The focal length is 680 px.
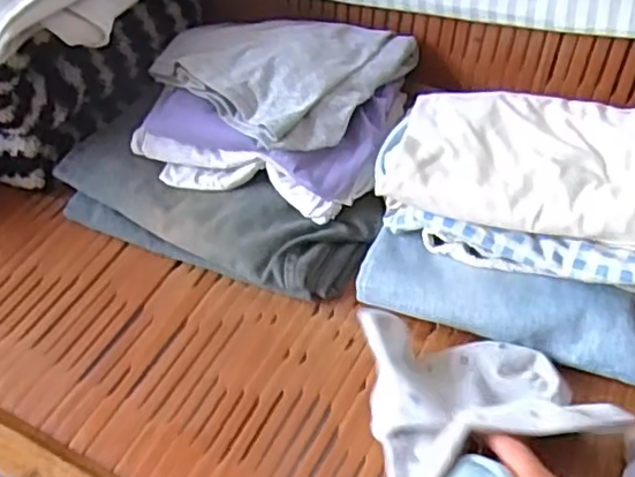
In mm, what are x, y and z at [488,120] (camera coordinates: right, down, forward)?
(143, -99, 571)

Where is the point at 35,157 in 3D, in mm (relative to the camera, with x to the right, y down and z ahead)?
(-278, -80, 678)

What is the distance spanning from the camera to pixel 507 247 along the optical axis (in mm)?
523

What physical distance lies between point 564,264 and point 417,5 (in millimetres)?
286

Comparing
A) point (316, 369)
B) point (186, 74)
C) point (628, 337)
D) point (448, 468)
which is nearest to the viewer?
point (448, 468)

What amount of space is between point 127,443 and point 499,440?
0.275 meters

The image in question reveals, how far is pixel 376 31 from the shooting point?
678 mm

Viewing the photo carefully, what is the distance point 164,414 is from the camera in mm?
539

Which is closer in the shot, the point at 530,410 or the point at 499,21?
the point at 530,410

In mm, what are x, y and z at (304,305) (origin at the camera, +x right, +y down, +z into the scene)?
(-11, 58, 593)

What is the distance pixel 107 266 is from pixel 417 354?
0.296 metres

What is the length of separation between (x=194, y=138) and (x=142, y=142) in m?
0.057

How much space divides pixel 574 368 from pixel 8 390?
1.480ft

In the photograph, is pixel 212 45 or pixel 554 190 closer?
pixel 554 190

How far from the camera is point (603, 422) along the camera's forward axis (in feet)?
1.463

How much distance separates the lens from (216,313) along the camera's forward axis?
1.949 feet

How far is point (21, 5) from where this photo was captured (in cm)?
54.4

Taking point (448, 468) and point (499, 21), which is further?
point (499, 21)

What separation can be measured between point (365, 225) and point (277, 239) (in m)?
0.081

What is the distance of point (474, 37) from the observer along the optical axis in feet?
2.113

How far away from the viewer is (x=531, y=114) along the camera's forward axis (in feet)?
1.888

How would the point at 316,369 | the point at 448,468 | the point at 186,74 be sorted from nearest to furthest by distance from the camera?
1. the point at 448,468
2. the point at 316,369
3. the point at 186,74

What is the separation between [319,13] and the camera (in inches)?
28.16
